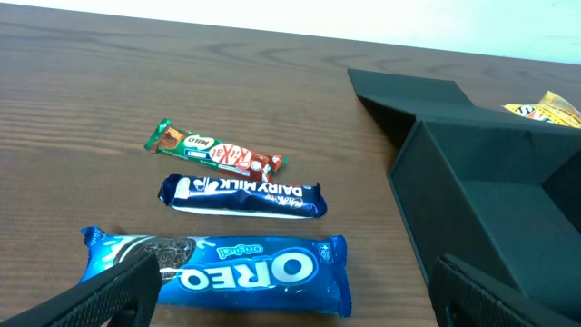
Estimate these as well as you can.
the glossy blue Oreo biscuit packet at pixel <237, 272> vertical offset from gripper line, tool frame (metres; count down as positive) ... 0.07
the red-and-green candy bar ahead of fingertips along the approach axis (metres) ... 0.19
measured depth of the glossy blue Oreo biscuit packet at pixel <237, 272> (metres) ... 0.19
